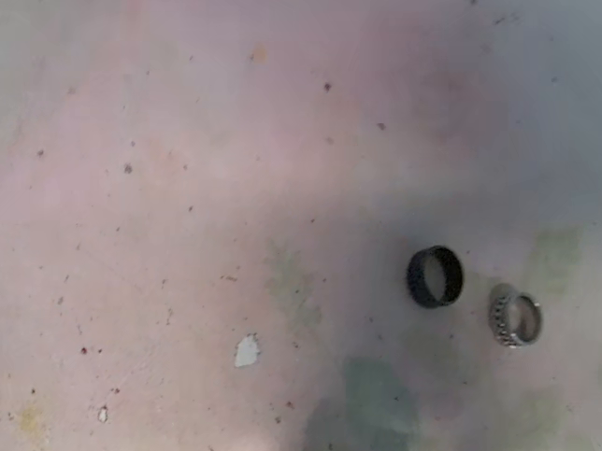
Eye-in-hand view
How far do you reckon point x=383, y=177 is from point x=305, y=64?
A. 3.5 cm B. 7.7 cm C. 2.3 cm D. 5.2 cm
D.
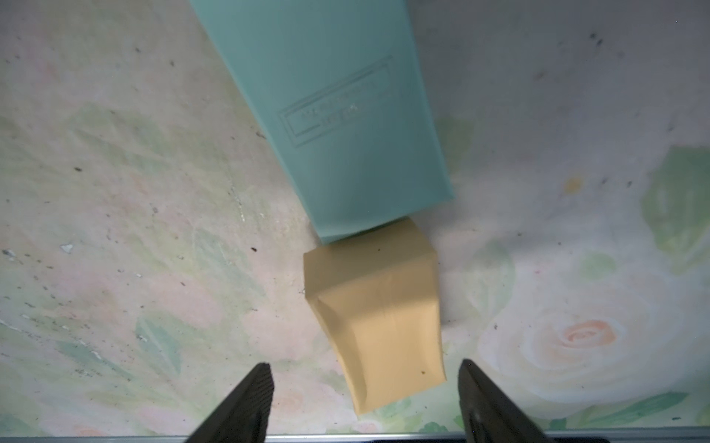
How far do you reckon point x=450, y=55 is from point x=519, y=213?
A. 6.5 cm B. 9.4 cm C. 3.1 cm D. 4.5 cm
A.
